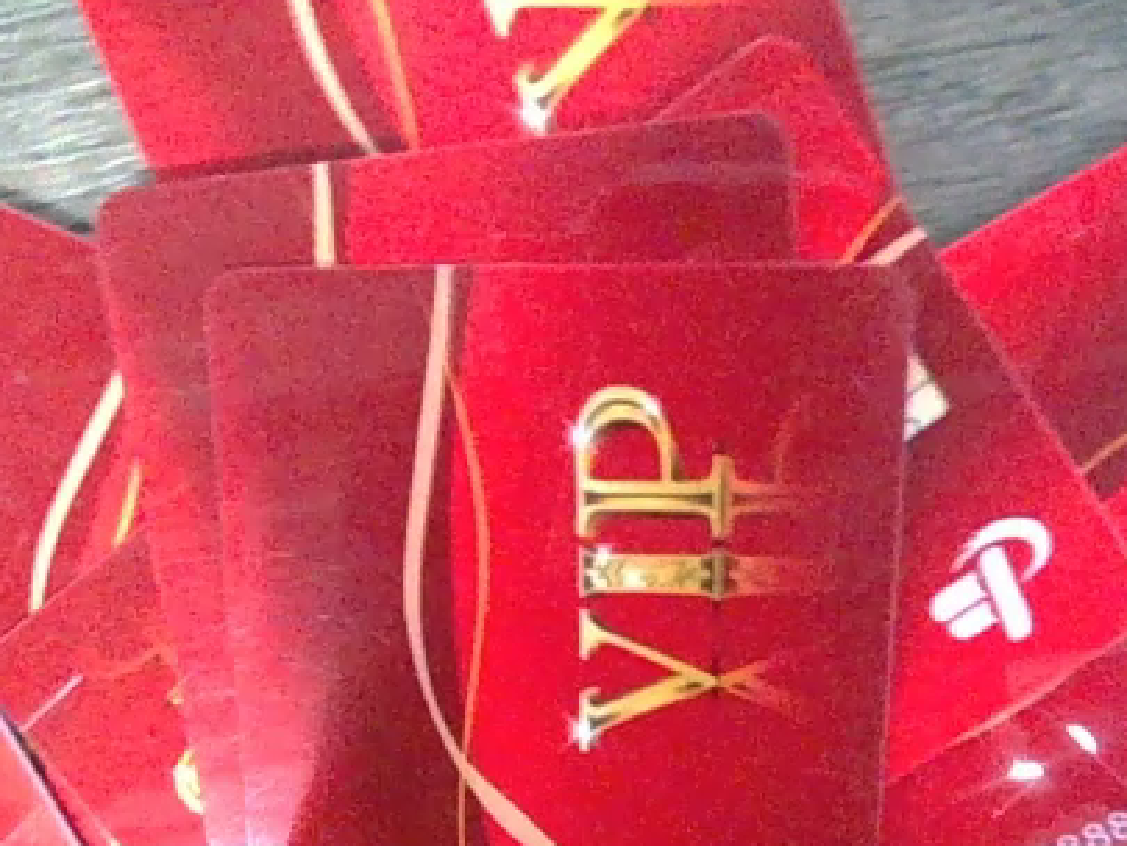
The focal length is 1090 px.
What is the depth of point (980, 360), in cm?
8.3
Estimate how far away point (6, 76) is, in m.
0.086
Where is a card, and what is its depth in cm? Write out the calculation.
Location: (563, 571)
Opposite edges: (249, 747), (877, 747)
Apparent span = 877 − 249 = 628 px
True span ≈ 5.3 cm
Distance from the camera = focal length × true span / apparent span = 1090 × 5.3 / 628 = 9.2 cm
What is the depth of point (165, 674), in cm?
9.4
